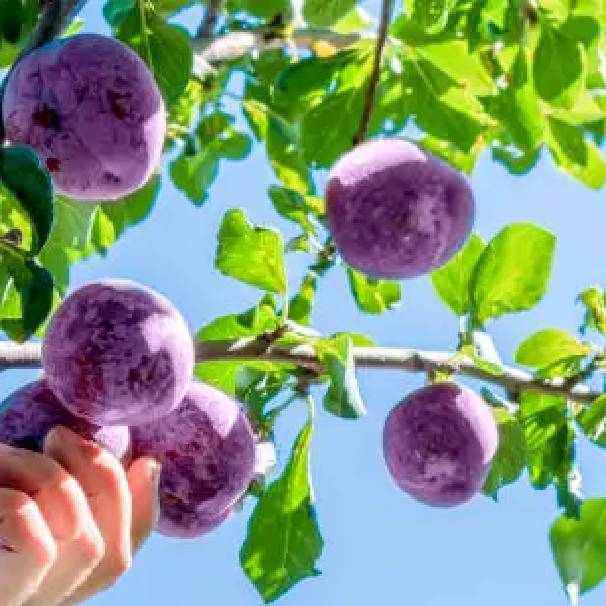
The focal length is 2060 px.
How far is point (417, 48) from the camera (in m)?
0.789
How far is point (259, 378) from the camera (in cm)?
68.1
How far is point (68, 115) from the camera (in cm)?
56.6
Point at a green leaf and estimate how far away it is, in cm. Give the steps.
Pixel: (285, 528)
Endpoints: (267, 603), (308, 423)
Span in the image = √((308 - 267)² + (603 - 423)²) = 185 px
Physical span ≈ 6.2 cm
Distance from the camera = focal length × physical span / span in the image = 2060 × 6.2 / 185 = 69.0 cm
